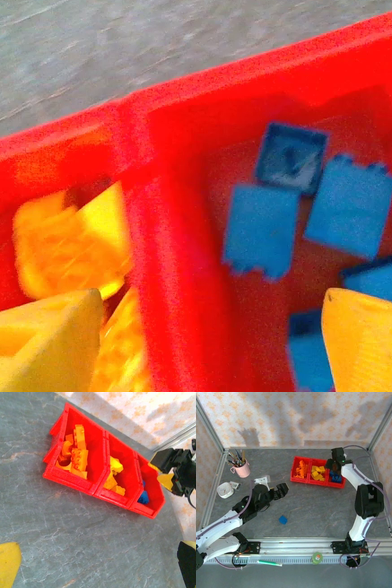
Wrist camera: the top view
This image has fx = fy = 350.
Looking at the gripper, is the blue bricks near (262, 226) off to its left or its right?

right

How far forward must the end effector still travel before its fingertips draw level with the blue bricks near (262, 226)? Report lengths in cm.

7.1

